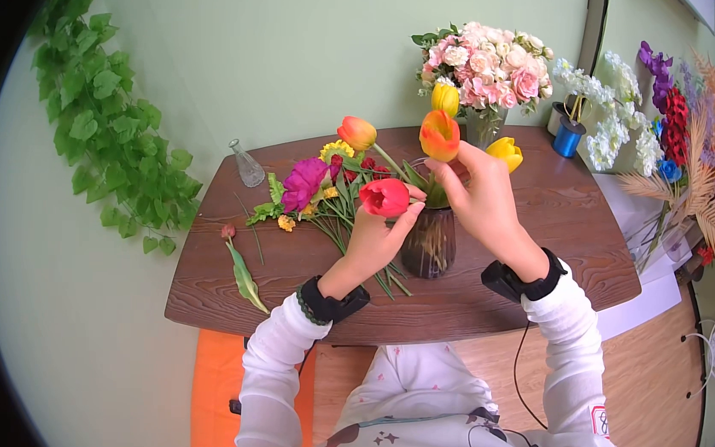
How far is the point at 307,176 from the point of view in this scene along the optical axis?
1.741 feet

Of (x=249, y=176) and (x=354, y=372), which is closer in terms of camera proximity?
(x=249, y=176)

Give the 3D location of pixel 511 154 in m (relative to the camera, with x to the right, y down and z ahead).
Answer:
(0.163, -0.074, 0.239)

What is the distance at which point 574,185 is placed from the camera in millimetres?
506

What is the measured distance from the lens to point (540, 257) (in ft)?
0.727

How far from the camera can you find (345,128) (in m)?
0.289

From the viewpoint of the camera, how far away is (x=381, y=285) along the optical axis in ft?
1.539

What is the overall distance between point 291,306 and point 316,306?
0.035 meters

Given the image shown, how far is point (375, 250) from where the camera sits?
0.951 ft

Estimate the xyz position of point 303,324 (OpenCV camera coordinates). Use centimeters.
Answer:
(-6.9, 12.5, 30.6)

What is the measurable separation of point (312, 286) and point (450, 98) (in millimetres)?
302

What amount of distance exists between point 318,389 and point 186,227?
0.858 metres

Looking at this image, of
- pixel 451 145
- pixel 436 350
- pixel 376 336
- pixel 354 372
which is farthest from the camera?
pixel 354 372

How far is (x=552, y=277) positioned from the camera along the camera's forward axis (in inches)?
8.39

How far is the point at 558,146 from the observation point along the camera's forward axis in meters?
0.581

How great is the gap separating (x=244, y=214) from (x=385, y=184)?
1.763 ft

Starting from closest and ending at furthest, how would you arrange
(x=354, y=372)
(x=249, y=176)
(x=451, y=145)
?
(x=451, y=145) < (x=249, y=176) < (x=354, y=372)

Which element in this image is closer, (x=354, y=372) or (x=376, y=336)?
(x=376, y=336)

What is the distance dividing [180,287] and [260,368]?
433 millimetres

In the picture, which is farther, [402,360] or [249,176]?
[249,176]

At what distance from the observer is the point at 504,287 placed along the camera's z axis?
267mm

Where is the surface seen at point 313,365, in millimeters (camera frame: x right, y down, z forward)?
(-213, 643, 1060)

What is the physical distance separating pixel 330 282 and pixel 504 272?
0.209 meters
